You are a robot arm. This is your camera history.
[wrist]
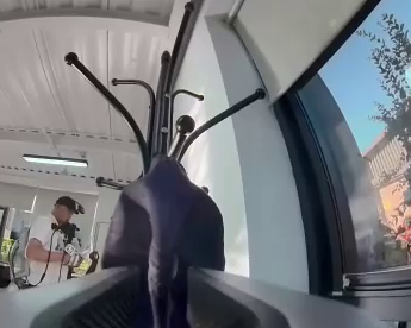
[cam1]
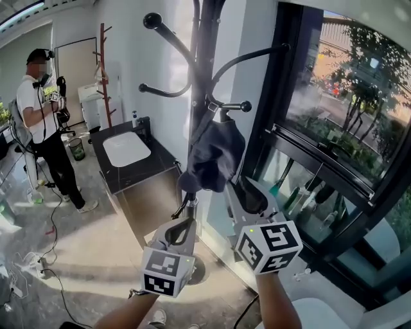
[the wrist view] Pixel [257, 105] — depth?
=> Around 70.1 cm.
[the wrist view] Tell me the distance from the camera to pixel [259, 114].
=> Around 67.5 cm.
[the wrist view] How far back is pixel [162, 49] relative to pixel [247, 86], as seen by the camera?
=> Around 71.6 cm.
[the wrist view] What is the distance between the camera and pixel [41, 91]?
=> Around 146.2 cm.
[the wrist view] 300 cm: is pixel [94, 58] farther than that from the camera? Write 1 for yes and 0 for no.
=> 0
